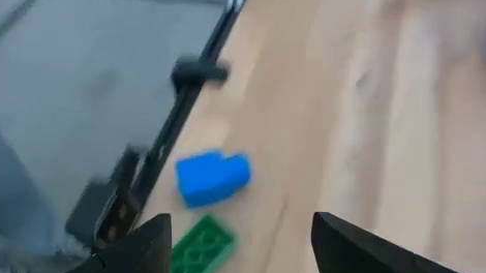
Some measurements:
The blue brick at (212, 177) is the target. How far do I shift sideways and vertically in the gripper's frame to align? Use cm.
The sideways and vertical offset from the gripper's axis to the blue brick at (212, 177) is 0.8 centimeters left and 4.2 centimeters down.
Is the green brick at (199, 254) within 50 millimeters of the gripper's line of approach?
No
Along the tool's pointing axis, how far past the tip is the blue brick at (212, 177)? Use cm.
The remaining forward travel before the fingers are even with the blue brick at (212, 177) is 14.6 centimeters.
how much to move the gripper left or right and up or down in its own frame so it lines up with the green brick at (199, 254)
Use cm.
The in-plane displacement from the gripper axis to the green brick at (199, 254) amounts to 1.8 centimeters left and 8.6 centimeters down.
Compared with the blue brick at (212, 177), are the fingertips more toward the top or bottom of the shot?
The fingertips are nearer the bottom of the shot than the blue brick at (212, 177).
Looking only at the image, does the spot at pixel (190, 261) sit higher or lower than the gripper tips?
In the image, the spot at pixel (190, 261) appears lower than the gripper tips.
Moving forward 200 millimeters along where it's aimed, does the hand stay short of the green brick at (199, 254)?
No
